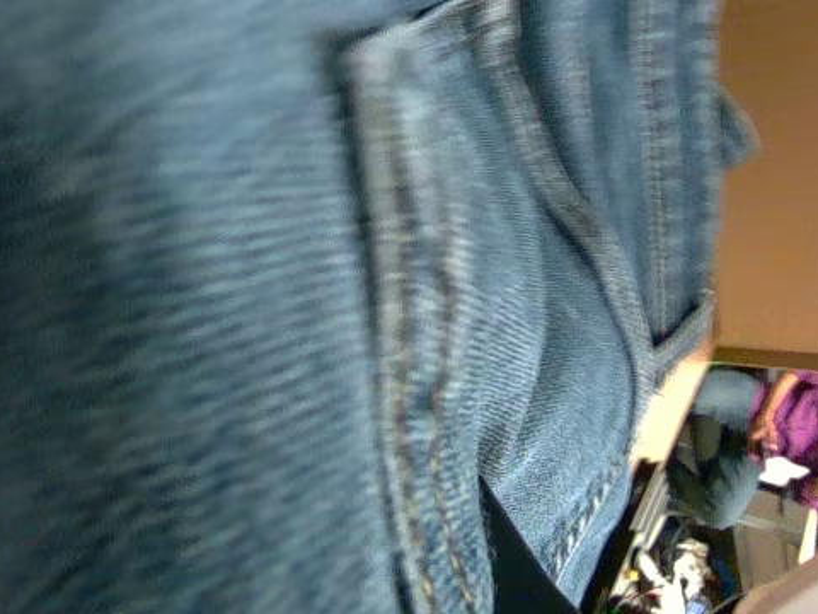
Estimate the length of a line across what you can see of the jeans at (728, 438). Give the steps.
Physical size ≈ 61.8 cm
Edges: (697, 517), (752, 377)
Apparent size = √((752 - 697)² + (517 - 377)²) = 150 px
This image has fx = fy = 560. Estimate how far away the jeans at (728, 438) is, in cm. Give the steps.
Distance from the camera = focal length · physical size / apparent size = 560 · 61.8 / 150 = 230.7 cm
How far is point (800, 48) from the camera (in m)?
0.669
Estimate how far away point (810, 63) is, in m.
0.671
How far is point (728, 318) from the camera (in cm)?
88.3
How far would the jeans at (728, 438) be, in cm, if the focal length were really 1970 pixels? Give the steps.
Distance from the camera = focal length · physical size / apparent size = 1970 · 61.8 / 150 = 811.6 cm
